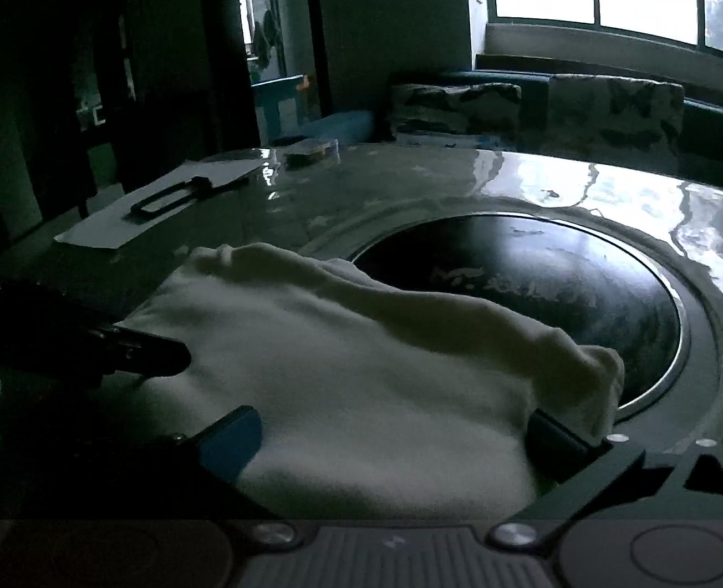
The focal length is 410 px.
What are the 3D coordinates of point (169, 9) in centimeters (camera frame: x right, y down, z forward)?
(-137.5, -198.6, 211.7)

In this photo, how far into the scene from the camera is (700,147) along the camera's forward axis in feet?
3.99

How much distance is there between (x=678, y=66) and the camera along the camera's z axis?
154.5 centimetres

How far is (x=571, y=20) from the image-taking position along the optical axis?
184.3 centimetres

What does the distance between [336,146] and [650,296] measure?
482 mm

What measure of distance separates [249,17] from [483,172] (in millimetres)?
3905

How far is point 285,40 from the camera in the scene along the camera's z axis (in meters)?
3.54

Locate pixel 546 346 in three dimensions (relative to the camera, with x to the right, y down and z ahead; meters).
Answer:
(0.079, 0.022, 0.161)

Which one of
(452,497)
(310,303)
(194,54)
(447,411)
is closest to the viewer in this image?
(452,497)

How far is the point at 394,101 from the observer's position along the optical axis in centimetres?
171.5

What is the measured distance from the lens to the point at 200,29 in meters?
2.09

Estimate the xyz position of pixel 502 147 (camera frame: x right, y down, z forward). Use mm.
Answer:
(551, -593, 1503)

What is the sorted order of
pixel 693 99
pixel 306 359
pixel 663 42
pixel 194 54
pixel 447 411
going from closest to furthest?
pixel 447 411, pixel 306 359, pixel 693 99, pixel 663 42, pixel 194 54

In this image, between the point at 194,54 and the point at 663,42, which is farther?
the point at 194,54

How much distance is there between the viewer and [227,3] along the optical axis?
2.10 meters

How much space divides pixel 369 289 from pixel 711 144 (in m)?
1.88

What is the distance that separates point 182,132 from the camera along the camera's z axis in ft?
8.30

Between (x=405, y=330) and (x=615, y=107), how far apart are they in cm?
167.9

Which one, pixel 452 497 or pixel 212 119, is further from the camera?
pixel 212 119

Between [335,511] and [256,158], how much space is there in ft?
1.98

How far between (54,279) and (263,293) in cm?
31.3

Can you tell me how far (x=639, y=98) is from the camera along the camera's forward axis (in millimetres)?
1239

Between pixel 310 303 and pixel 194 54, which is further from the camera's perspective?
pixel 194 54
